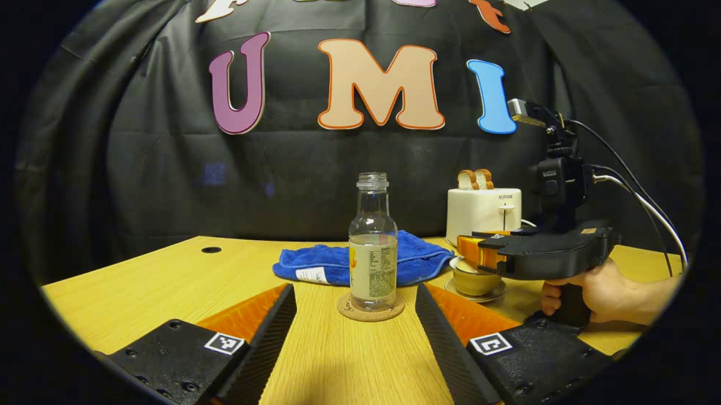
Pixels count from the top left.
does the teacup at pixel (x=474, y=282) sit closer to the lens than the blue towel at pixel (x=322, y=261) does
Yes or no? yes
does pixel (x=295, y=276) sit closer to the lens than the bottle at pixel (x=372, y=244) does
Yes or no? no
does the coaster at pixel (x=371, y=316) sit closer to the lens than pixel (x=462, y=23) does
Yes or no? yes
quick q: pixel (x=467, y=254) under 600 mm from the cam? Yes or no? yes
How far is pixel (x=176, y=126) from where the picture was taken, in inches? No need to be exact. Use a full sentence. Seen from the camera, pixel (x=176, y=126) lies at a depth of 20 in.
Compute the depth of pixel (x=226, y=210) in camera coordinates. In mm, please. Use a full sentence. In camera coordinates, pixel (x=226, y=210) has a depth of 603 mm.
